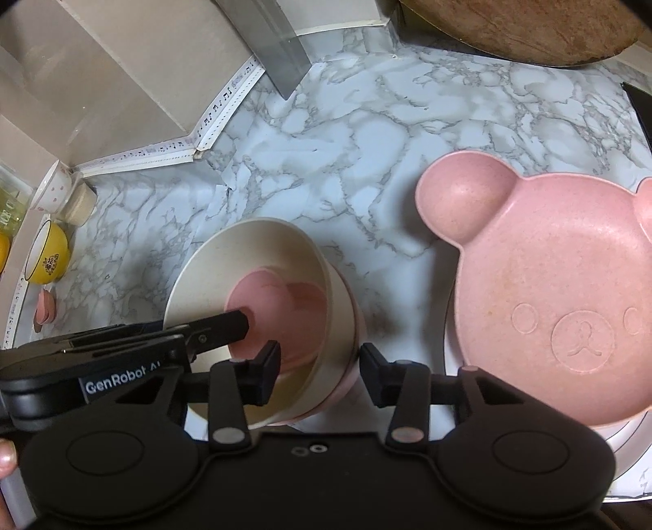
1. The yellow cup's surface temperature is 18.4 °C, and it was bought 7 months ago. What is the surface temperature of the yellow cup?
The yellow cup's surface temperature is 18.4 °C.
2. Please estimate how far the spot at (60, 234) lies from the cream bowl near (253, 253).
Roughly 54.0 cm in a straight line.
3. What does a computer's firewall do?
A firewall monitors network traffic and blocks connections that its rules do not allow.
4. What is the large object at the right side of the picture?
It is a pink plate shaped like a bear's head.
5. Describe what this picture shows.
A black gripper reaches over a white marbled surface holding stacked bowls, a pink animal-faced plate and some small cups.
6. Taking the spot at (245, 274) as the closer one, how much farther is the point near (273, 49)?
Around 13.1 cm deeper.
7. Depth estimate for the small pink heart dish near (281, 310), please.
Depth: 17.3 cm.
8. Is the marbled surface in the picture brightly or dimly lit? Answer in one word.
Brightly
9. I want to know how far the spot at (195, 274) is from the camera.
Around 16.8 cm.
